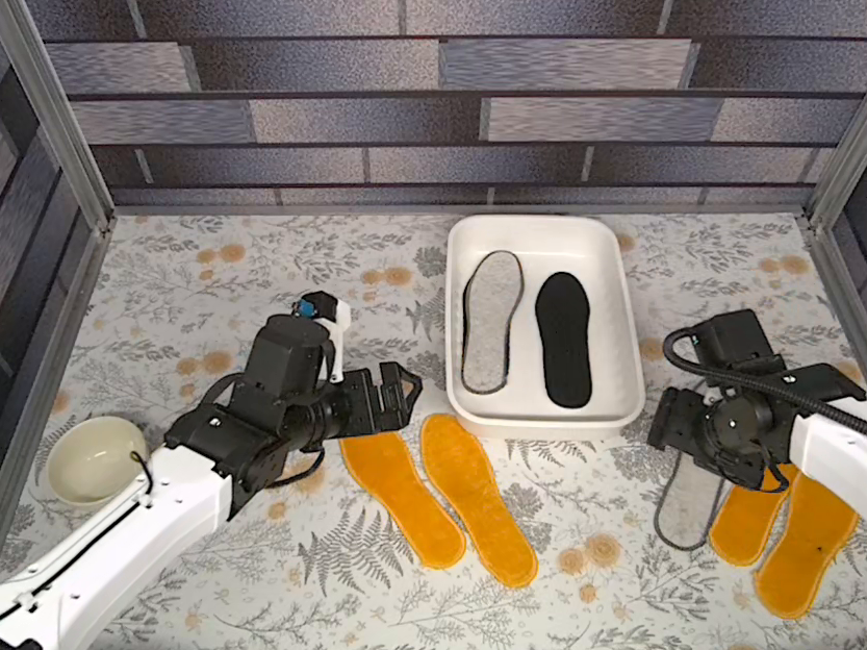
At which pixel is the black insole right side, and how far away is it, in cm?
(566, 343), 104.6 cm
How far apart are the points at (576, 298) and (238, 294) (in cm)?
50.2
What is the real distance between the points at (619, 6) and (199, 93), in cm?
60.5
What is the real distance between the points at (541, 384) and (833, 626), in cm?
42.3
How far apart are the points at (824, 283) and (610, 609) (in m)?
0.630
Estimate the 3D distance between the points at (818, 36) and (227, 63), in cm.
82.4
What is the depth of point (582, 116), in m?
1.141
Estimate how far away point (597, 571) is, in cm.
87.4
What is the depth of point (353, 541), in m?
0.894
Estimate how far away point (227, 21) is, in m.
1.019
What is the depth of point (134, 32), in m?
1.027
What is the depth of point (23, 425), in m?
1.046
